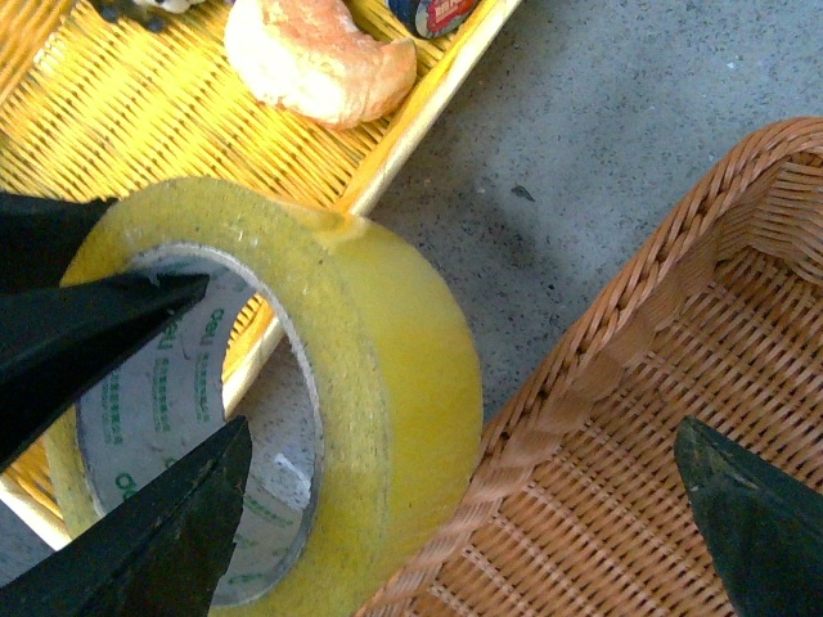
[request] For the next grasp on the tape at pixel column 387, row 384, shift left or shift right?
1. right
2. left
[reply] 2.
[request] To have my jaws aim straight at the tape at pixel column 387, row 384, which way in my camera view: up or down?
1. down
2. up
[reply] 2.
